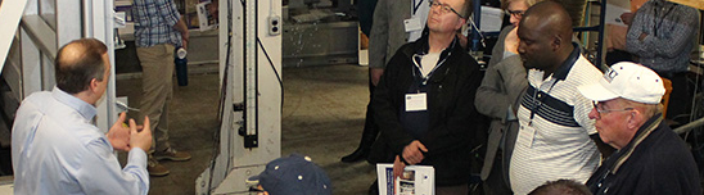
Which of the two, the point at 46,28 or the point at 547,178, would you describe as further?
the point at 46,28

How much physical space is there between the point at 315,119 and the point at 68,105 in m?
4.96

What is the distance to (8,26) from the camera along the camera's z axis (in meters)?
3.62

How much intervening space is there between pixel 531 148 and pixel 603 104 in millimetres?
634

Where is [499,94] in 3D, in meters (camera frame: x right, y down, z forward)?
(0.63, -0.01, 4.48)

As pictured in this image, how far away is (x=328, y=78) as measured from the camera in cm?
1018

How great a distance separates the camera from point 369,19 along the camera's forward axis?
7525 mm

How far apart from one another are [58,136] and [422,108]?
1.73 metres

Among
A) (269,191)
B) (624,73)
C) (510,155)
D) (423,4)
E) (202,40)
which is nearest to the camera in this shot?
(269,191)

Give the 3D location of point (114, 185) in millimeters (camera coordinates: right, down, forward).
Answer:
(-837, 310, 3648)

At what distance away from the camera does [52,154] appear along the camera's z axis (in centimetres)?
360

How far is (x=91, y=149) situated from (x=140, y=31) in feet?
11.5

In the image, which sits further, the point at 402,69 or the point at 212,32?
the point at 212,32

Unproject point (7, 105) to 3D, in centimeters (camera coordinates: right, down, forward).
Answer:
(-217, 5, 648)

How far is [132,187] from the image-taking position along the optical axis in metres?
3.71

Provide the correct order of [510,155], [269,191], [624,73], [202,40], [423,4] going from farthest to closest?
[202,40]
[423,4]
[510,155]
[624,73]
[269,191]

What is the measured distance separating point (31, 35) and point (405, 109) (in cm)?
187

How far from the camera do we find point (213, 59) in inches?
412

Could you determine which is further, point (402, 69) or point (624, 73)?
point (402, 69)

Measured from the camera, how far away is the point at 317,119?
862 centimetres

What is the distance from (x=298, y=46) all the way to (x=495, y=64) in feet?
20.4

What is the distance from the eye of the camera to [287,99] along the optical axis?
9.34 m

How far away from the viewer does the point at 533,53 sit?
3988mm
